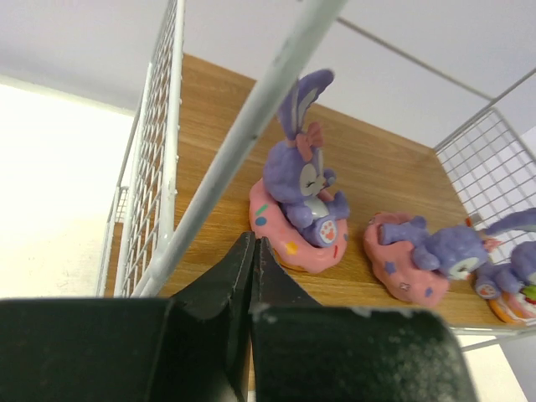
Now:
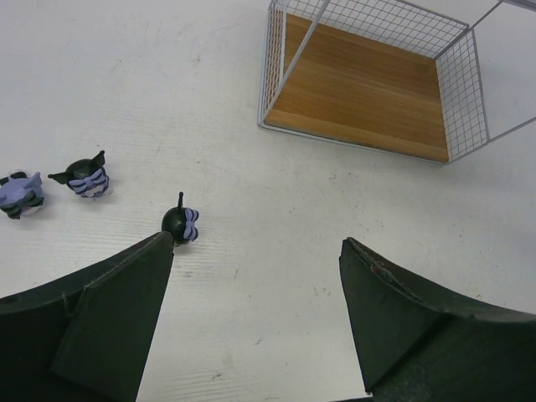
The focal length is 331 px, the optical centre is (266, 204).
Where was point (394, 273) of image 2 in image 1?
on the gripper
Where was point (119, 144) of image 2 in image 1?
out of view
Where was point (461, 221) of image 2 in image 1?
out of view
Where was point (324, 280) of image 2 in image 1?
out of view
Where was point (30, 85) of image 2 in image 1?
out of view
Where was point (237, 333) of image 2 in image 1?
out of view
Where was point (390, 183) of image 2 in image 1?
out of view
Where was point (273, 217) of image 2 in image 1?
out of view
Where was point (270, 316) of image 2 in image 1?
out of view
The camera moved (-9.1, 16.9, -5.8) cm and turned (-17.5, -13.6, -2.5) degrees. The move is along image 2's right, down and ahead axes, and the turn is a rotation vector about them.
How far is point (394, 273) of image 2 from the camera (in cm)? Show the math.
In image 1: it moves with the camera, so can't triangulate
Depth by eye ~ 9.8 cm
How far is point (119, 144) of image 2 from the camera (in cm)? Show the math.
In image 1: out of view, so can't triangulate
Depth by eye ~ 36.5 cm
